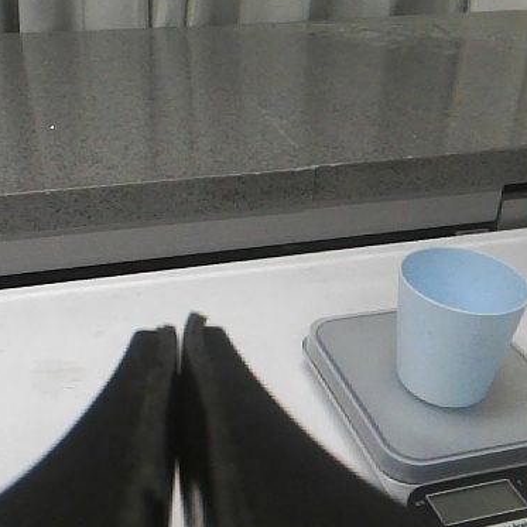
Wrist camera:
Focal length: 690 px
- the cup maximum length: 101 mm
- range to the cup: 405 mm
